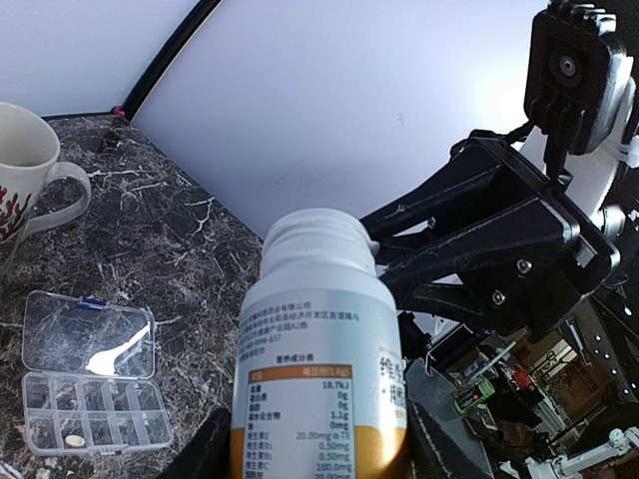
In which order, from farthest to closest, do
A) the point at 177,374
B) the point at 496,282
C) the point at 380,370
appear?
the point at 177,374, the point at 496,282, the point at 380,370

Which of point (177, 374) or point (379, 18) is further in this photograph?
point (379, 18)

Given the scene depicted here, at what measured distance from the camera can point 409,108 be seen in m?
0.68

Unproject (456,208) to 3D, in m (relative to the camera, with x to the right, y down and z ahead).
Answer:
(0.061, -0.014, 0.135)

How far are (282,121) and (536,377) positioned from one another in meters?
4.76

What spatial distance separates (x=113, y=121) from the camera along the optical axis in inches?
23.63

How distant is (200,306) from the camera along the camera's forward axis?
431 millimetres

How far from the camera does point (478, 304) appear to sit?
0.14 metres

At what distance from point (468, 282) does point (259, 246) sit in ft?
1.89

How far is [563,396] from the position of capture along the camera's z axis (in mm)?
3310

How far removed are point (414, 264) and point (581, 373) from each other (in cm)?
503.5

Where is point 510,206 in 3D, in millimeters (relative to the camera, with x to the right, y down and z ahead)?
(87, -15, 132)

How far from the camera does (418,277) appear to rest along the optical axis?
0.11m

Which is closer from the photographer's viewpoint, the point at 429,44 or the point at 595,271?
the point at 595,271

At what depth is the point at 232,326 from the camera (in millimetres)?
450

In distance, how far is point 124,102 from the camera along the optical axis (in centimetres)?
68.1

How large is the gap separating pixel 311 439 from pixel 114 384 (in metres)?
0.28

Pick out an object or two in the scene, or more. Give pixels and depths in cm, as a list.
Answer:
- box [100, 399]: 23.4 cm
